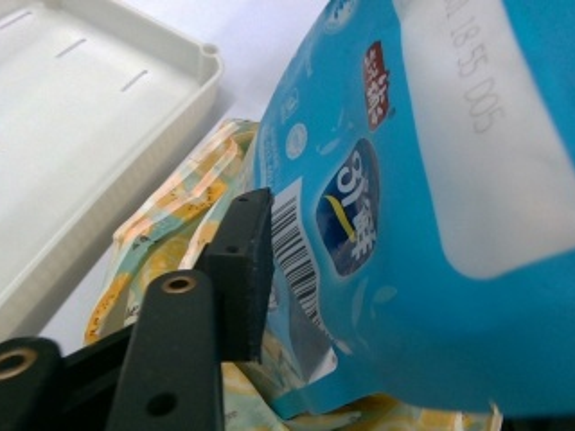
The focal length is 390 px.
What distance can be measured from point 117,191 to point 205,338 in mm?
228

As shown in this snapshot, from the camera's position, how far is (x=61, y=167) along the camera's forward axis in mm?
289

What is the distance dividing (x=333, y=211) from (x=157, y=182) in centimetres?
24.2

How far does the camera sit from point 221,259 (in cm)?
7.9

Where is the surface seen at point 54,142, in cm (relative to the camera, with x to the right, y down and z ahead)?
(-17.4, -5.5, 29.8)

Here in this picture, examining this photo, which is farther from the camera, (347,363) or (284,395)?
(284,395)

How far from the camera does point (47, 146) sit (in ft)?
0.97

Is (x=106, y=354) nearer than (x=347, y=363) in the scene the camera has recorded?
Yes

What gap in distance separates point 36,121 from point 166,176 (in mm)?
106

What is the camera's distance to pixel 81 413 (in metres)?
0.06

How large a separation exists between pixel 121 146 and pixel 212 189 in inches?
3.79

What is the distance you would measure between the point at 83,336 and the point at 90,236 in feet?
0.21

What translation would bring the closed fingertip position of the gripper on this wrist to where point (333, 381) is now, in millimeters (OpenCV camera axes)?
(0, 49, 9)

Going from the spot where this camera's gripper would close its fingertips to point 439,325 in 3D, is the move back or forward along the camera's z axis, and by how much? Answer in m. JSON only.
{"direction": "back", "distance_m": 0.053}

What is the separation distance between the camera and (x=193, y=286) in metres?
0.07

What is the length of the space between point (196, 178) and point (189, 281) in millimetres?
204

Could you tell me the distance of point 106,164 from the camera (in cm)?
29.9

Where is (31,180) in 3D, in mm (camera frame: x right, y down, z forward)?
(-179, -25, 279)

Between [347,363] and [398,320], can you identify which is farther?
[347,363]

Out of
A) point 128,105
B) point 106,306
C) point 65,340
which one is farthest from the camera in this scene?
point 128,105

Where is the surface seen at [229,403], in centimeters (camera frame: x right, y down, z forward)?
(-2.8, 9.1, 18.9)

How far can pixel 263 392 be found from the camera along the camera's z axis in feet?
0.62

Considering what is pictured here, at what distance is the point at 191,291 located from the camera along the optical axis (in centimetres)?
7.2

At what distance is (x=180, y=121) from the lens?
0.990 ft

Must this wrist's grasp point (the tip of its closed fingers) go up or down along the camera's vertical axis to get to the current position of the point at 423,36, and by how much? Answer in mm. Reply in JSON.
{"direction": "up", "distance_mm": 40}

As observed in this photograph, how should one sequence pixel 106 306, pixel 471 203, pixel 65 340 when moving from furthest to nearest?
pixel 65 340
pixel 106 306
pixel 471 203

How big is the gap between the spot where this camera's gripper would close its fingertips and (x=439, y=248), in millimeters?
52
